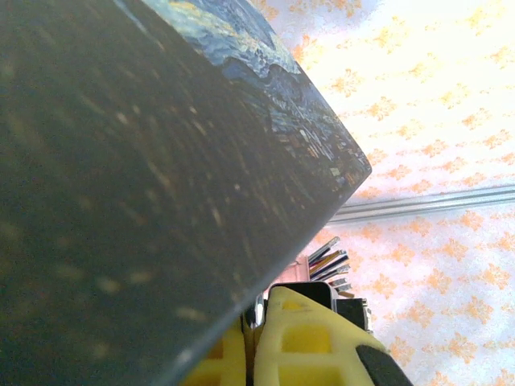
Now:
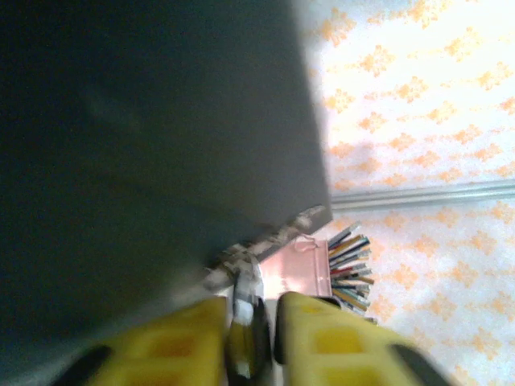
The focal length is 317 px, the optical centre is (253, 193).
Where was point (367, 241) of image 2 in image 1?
[346, 256]
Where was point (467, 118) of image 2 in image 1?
[433, 134]
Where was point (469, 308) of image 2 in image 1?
[445, 314]
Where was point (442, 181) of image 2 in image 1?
[414, 192]
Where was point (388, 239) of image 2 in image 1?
[366, 250]
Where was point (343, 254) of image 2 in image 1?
[323, 269]
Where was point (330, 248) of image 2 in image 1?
[310, 264]
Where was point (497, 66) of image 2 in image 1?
[456, 87]
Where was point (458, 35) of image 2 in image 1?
[420, 60]
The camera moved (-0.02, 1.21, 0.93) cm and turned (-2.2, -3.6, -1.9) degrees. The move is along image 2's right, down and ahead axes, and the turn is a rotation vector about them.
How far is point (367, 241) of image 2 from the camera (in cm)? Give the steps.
In image 1: (346, 256)
Lens distortion: small
Corrected for the turn = (346, 256) rotated by (2.2, 3.6, 1.9) degrees = (365, 248)
Parallax in y = 248 - 241 = 7 px, too small to triangulate
Depth ~ 44.5 cm
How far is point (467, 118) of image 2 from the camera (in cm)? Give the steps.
In image 1: (433, 134)
Lens distortion: small
Corrected for the turn = (433, 134) rotated by (2.2, 3.6, 1.9) degrees = (464, 125)
Parallax in y = 125 - 118 = 7 px, too small to triangulate
Depth ~ 59.9 cm
